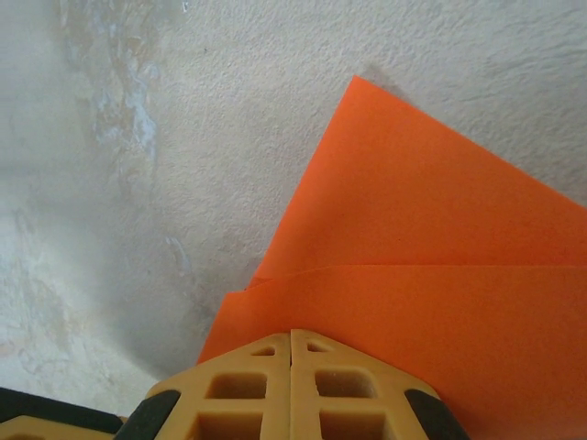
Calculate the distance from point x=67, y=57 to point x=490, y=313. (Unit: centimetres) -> It's about 16.3 cm.
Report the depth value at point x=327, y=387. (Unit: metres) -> Estimated at 0.073 m.
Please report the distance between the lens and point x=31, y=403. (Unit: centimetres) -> Close to 9.6 cm.
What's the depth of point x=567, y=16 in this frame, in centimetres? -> Point x=567, y=16 sits about 5.0 cm away.
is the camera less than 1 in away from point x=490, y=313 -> Nope.
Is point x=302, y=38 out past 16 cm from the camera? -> Nope.
